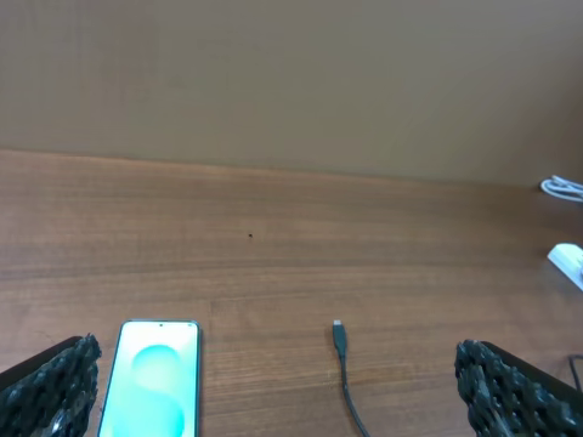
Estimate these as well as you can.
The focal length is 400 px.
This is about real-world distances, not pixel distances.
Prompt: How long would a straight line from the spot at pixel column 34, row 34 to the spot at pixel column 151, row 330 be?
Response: around 386 mm

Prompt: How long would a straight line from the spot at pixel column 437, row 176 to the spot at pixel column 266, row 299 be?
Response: around 485 mm

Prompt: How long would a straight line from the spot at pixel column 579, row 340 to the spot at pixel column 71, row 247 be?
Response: around 602 mm

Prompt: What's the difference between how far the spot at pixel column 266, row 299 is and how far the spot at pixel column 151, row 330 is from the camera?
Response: around 72 mm

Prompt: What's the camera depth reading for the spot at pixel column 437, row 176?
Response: around 758 mm

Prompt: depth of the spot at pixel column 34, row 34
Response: around 461 mm

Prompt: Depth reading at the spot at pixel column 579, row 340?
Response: around 479 mm

